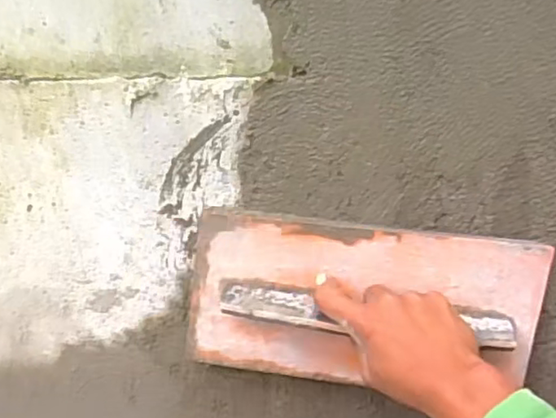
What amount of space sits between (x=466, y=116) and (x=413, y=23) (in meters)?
0.092

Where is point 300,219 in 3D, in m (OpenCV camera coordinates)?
(0.020, 0.009, 0.536)

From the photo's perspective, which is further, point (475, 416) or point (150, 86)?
point (150, 86)

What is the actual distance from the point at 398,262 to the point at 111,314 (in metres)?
0.272

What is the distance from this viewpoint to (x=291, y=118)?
1.708 ft

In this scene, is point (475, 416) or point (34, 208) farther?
point (34, 208)

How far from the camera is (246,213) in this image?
1.777 feet

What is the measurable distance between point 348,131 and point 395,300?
0.148 meters

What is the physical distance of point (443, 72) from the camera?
505mm

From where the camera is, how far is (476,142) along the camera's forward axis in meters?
0.525

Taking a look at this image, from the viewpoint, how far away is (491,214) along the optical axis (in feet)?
1.794

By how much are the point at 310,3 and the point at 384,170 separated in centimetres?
15.5

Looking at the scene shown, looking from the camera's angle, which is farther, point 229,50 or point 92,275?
point 92,275

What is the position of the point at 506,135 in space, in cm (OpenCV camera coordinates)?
(19.7, -6.3, 52.1)

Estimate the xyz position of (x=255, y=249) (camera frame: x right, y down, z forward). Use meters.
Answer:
(-0.020, 0.036, 0.546)

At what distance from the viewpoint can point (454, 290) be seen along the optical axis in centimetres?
54.1

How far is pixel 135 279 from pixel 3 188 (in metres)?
0.140

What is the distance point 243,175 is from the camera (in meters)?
0.541

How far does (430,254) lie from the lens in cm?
53.1

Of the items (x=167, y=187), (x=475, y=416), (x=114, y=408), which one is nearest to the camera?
(x=475, y=416)

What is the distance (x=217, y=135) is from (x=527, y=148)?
0.268 m

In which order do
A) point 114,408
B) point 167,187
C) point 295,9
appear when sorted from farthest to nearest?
1. point 114,408
2. point 167,187
3. point 295,9

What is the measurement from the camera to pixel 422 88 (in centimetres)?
51.1
